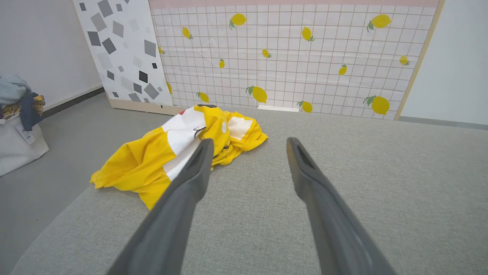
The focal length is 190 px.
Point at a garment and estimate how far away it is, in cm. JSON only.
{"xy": [139, 170], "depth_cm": 26.0}
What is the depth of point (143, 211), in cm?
25.3
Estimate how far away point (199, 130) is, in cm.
27.6
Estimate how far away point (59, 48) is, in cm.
124.7
